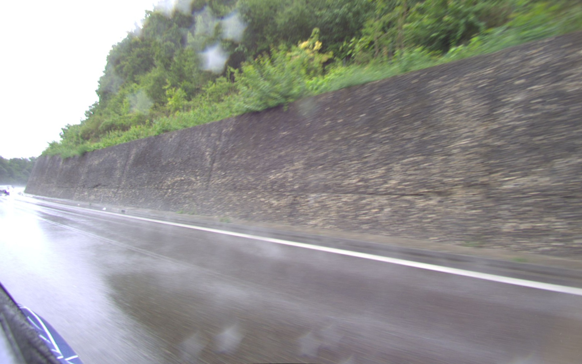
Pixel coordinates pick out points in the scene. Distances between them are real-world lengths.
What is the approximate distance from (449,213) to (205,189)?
9.21m

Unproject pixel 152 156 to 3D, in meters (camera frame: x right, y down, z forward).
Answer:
(-7.57, -1.35, 17.01)

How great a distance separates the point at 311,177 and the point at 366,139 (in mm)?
1914

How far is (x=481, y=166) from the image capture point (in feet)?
20.3

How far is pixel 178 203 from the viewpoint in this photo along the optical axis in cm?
1371

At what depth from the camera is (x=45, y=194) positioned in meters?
35.7

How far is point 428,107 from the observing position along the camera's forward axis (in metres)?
7.18

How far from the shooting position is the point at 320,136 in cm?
921

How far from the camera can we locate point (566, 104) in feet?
18.2

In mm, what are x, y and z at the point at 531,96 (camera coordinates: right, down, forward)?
(4791, -1610, 5913)

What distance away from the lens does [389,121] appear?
307 inches

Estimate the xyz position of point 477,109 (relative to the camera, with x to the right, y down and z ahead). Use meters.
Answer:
(4.11, -1.49, 6.51)

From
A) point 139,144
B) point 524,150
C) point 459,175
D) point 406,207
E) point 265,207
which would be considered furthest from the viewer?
point 139,144

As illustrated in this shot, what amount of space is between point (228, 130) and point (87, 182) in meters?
17.8

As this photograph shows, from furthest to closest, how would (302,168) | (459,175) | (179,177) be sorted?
(179,177) → (302,168) → (459,175)

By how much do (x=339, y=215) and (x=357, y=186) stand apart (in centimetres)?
89

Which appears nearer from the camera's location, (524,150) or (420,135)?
(524,150)

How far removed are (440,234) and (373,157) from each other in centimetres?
242

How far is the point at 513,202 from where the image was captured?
571cm

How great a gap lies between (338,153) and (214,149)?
6299 mm

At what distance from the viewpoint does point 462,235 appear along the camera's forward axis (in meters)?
6.09

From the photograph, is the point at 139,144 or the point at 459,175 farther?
the point at 139,144

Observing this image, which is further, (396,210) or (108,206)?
(108,206)
